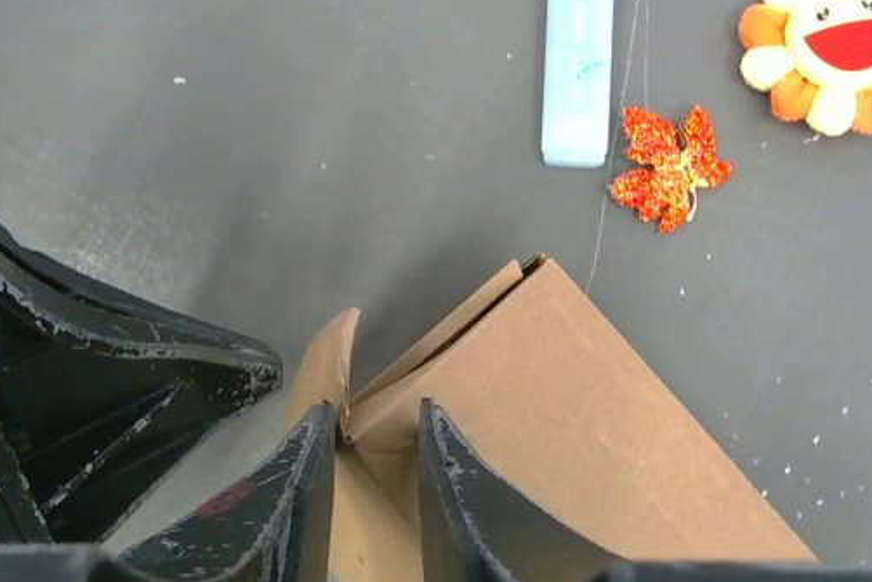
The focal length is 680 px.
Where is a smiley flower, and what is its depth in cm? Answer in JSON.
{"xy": [848, 18], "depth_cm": 23.3}
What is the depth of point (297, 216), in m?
0.249
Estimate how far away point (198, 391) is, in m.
0.181
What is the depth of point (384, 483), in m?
0.157
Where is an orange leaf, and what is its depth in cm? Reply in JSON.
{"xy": [669, 165], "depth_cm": 24.2}
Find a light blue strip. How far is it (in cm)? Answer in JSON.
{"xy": [582, 26], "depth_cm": 23.8}
